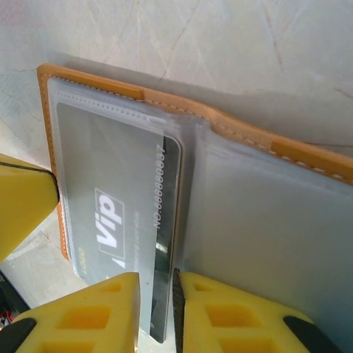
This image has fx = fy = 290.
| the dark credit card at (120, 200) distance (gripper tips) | 1.2 in |
